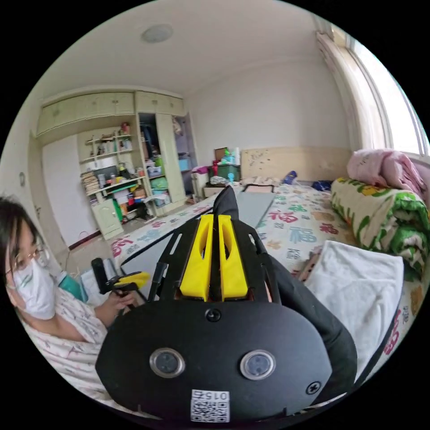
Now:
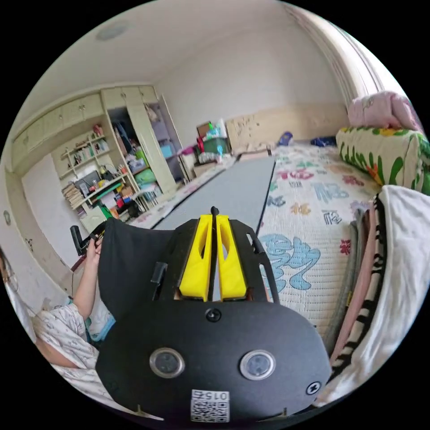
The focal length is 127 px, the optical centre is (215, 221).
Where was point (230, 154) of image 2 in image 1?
[239, 183]
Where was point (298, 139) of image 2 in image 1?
[302, 179]
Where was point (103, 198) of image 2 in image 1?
[117, 193]
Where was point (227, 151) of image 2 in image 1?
[238, 179]
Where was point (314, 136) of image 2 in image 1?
[317, 179]
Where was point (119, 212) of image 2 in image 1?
[128, 209]
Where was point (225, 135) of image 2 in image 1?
[238, 164]
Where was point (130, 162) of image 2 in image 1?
[149, 167]
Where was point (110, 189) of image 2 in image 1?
[125, 187]
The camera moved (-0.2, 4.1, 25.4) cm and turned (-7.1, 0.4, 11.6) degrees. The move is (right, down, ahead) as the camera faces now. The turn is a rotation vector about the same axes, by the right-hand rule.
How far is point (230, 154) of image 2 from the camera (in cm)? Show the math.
In image 1: (239, 183)
Lens distortion: too large to triangulate
Estimated depth ~ 226.8 cm
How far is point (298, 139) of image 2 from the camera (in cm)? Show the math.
In image 1: (302, 179)
Lens distortion: too large to triangulate
Estimated depth ~ 177.8 cm
